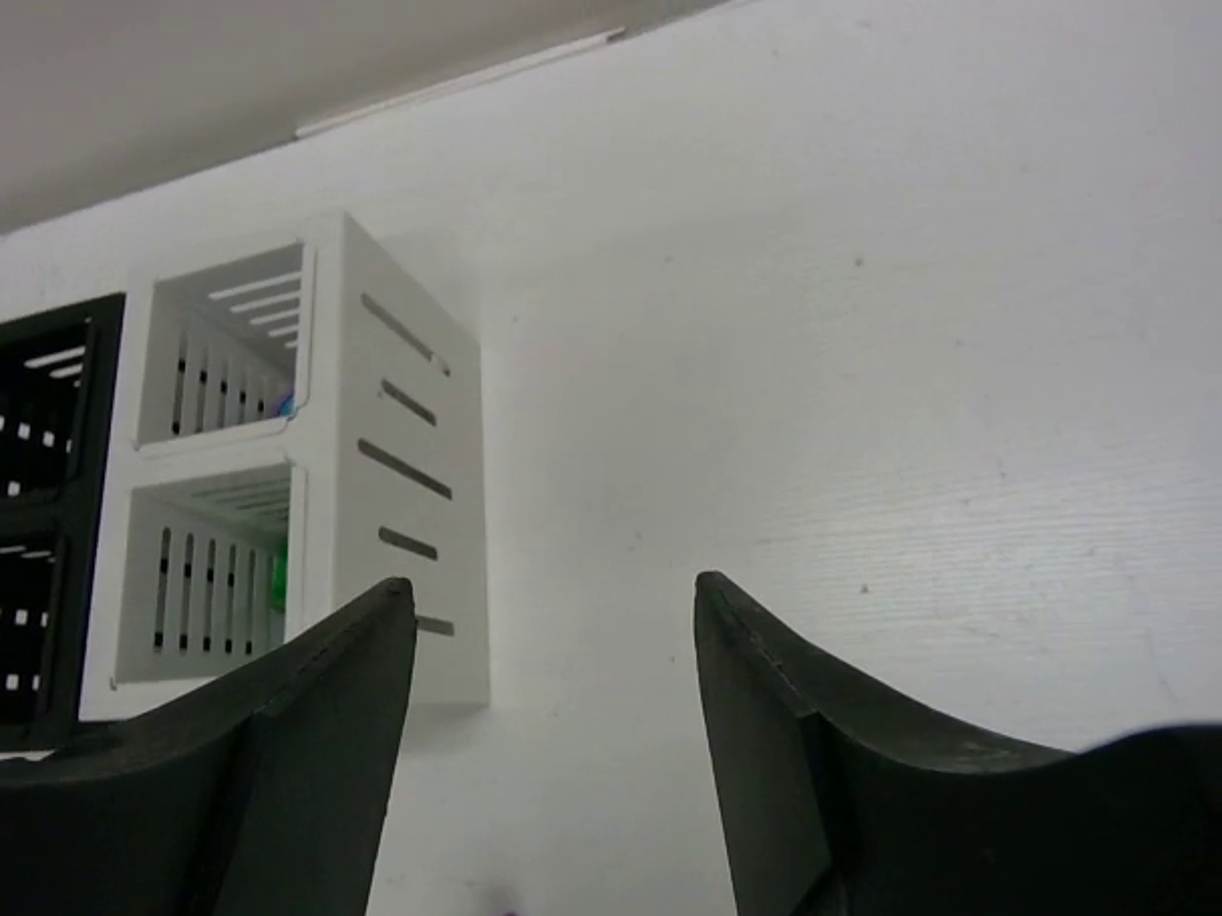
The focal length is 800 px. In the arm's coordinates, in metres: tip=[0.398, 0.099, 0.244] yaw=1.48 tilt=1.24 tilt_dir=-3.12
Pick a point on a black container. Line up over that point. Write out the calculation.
Black container: at (25, 387)
Where the gripper would land: (738, 692)
Error right in the picture ≈ -0.316 m
Error up in the picture ≈ 0.148 m
Picture right, in the arm's axes = (cos(yaw), sin(yaw)) = (cos(1.48), sin(1.48)) = (0.091, 0.996)
Picture up, in the arm's axes = (-sin(yaw), cos(yaw)) = (-0.996, 0.091)
Move = error right * picture right + error up * picture up = -0.316 * (0.091, 0.996) + 0.148 * (-0.996, 0.091) = (-0.176, -0.301) m
Target = tip + move = (0.398, 0.099) + (-0.176, -0.301) = (0.222, -0.202) m
Length of the move = sqrt((-0.176)^2 + (-0.301)^2) = 0.349 m
Lined up to begin with (within 0.02 m)? 0.349 >= 0.02, so no
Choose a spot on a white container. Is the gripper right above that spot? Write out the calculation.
White container: at (208, 453)
Where the gripper would land: (738, 692)
Error right in the picture ≈ -0.170 m
Error up in the picture ≈ 0.082 m
Picture right, in the arm's axes = (cos(yaw), sin(yaw)) = (cos(1.48), sin(1.48)) = (0.091, 0.996)
Picture up, in the arm's axes = (-sin(yaw), cos(yaw)) = (-0.996, 0.091)
Move = error right * picture right + error up * picture up = -0.170 * (0.091, 0.996) + 0.082 * (-0.996, 0.091) = (-0.097, -0.162) m
Target = tip + move = (0.398, 0.099) + (-0.097, -0.162) = (0.301, -0.063) m
Length of the move = sqrt((-0.097)^2 + (-0.162)^2) = 0.189 m
Lined up (within 0.02 m)? 0.189 >= 0.02, so no
